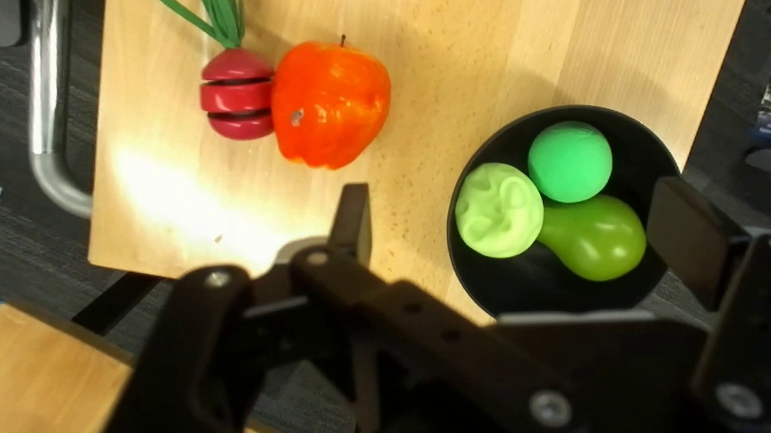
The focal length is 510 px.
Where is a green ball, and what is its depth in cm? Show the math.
Position in the image: (571, 160)
Opposite edges: (527, 162), (612, 162)
Span in the image = 612 - 527 = 85 px
Physical span ≈ 5.6 cm
Distance = focal length × physical span / span in the image = 510 × 5.6 / 85 = 33.6 cm
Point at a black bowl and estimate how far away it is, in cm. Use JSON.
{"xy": [551, 294], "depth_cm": 41.3}
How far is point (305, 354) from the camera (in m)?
0.108
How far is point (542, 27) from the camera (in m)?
0.389
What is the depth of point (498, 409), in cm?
6.6
